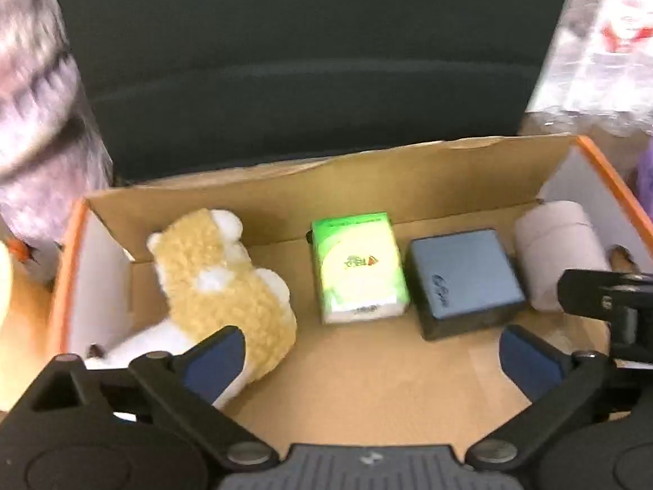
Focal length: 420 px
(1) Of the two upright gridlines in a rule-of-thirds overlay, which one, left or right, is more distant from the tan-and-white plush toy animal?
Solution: right
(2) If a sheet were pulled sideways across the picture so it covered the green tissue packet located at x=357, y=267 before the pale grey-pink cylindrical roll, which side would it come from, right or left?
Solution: left
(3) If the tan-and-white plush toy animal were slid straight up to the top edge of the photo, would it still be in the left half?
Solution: yes
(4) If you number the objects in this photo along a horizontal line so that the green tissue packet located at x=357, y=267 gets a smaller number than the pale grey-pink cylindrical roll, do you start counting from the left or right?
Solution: left
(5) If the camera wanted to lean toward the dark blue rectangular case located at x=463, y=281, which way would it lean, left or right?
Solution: right
